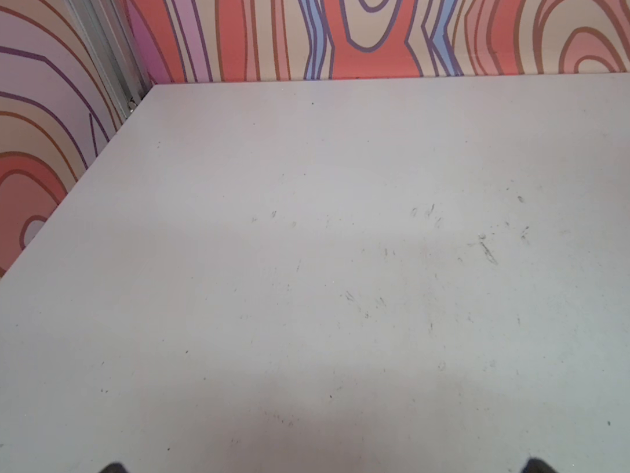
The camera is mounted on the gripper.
Measured from the camera, the closer of the spot at pixel (112, 257) and the spot at pixel (339, 430) is the spot at pixel (339, 430).
The vector from the spot at pixel (145, 294) to the spot at pixel (268, 318) has a length of 3 in.
The distance between the lens and the spot at pixel (117, 98) is 18 in.
